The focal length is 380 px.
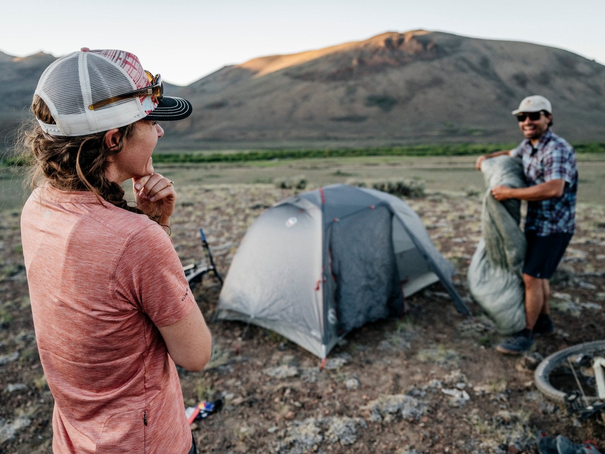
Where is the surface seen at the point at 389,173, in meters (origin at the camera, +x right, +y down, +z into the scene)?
(5.81, -3.55, 25.49)

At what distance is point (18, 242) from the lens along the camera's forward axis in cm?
950

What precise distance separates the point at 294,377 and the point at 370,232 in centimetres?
196

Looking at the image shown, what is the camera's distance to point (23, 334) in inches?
199

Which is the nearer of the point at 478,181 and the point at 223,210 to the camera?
the point at 223,210

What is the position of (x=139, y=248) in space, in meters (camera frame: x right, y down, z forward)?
(-0.43, 0.06, 1.01)

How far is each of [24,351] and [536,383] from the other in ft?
18.7

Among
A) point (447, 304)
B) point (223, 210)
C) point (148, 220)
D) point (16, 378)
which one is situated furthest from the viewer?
point (223, 210)

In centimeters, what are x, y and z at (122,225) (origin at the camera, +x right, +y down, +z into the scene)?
(-47, -1, 100)

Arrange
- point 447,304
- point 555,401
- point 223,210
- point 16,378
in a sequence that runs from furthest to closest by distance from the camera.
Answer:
point 223,210 > point 447,304 > point 16,378 > point 555,401

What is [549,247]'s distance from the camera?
3.76 m

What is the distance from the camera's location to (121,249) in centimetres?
99

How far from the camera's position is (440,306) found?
533cm

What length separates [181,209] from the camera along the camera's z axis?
42.9 feet

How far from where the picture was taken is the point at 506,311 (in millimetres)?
4162

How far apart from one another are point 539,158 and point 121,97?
3.83m

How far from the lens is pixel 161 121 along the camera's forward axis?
119 cm

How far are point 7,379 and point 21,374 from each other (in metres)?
0.13

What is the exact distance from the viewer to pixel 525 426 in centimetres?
318

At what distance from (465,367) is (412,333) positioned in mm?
797

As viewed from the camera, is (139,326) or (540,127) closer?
(139,326)

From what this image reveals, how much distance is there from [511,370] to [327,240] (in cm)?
233

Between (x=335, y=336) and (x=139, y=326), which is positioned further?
(x=335, y=336)
